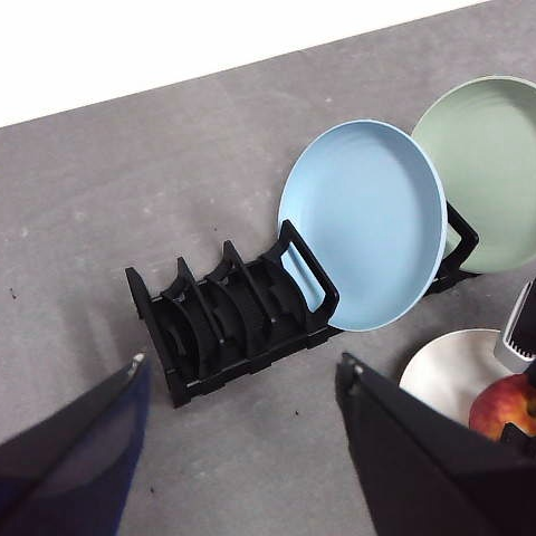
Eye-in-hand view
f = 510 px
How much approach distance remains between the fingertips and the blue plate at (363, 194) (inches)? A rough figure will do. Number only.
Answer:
15
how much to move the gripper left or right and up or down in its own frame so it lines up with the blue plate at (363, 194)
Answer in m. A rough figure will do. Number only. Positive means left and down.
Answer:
(-0.12, 0.04)
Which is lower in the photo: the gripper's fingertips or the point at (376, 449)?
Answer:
the point at (376, 449)
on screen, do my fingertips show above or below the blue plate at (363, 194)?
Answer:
below
